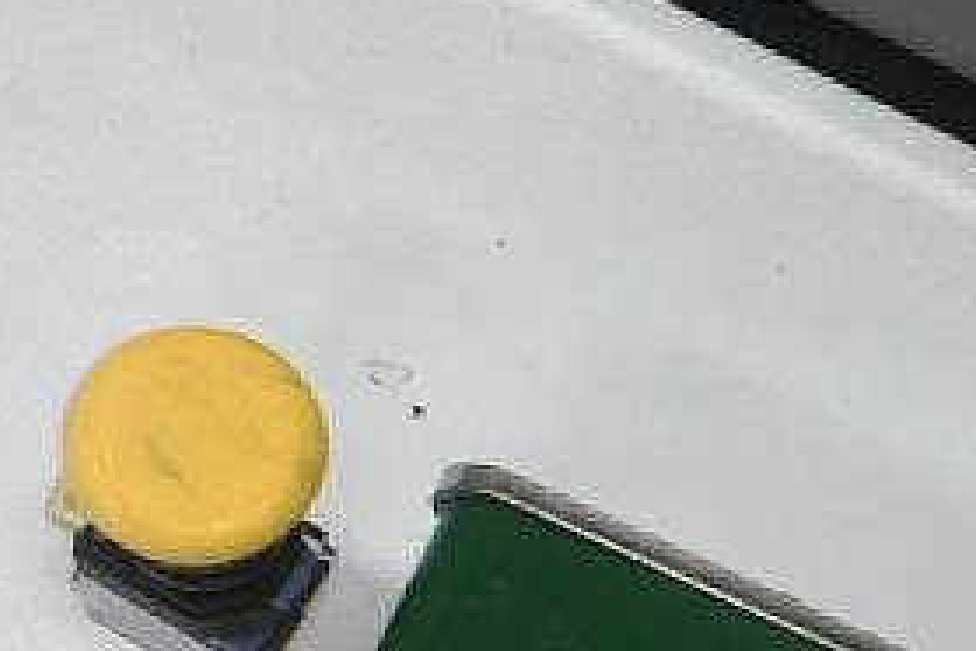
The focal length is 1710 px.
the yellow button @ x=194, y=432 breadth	37 millimeters
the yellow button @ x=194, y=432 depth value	257 millimeters
